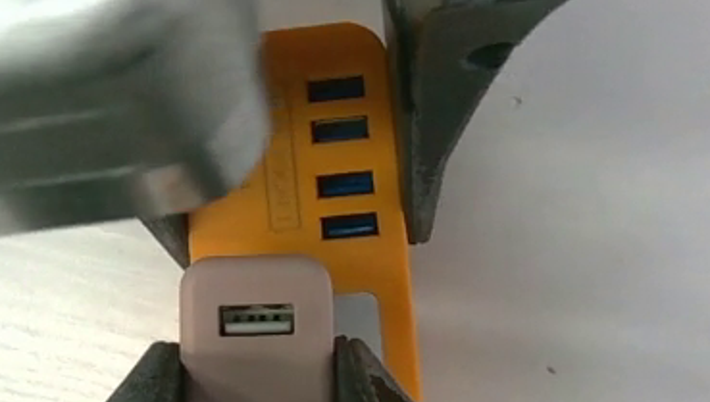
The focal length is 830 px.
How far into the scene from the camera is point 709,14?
0.23 m

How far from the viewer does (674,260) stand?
222 millimetres

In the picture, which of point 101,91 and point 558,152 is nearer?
point 101,91

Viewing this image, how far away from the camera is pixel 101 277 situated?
22.0 centimetres

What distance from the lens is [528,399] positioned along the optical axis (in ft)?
0.72

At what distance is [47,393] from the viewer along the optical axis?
0.716 ft

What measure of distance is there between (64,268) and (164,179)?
182 millimetres

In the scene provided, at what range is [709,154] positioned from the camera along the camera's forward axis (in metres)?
0.22

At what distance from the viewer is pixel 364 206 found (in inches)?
7.35

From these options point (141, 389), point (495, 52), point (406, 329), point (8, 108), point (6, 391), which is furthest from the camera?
point (6, 391)

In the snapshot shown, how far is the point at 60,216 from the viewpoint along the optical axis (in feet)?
0.18

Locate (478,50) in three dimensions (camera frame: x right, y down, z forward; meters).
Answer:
(0.019, -0.023, 0.136)

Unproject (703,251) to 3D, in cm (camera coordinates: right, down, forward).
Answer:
(8.8, 1.3, 22.3)

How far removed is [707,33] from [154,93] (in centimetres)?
21.3

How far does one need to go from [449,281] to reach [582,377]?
0.139 feet

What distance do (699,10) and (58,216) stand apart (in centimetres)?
20.8

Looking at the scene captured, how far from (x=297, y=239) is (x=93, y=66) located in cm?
14.7

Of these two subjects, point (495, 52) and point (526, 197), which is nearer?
point (495, 52)

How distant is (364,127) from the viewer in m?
0.19

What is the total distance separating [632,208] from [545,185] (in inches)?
0.90

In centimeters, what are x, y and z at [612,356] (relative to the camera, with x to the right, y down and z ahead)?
(6.6, 4.1, 22.1)

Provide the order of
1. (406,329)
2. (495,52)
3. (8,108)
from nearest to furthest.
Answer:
(8,108) → (495,52) → (406,329)

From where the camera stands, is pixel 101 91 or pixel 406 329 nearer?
pixel 101 91
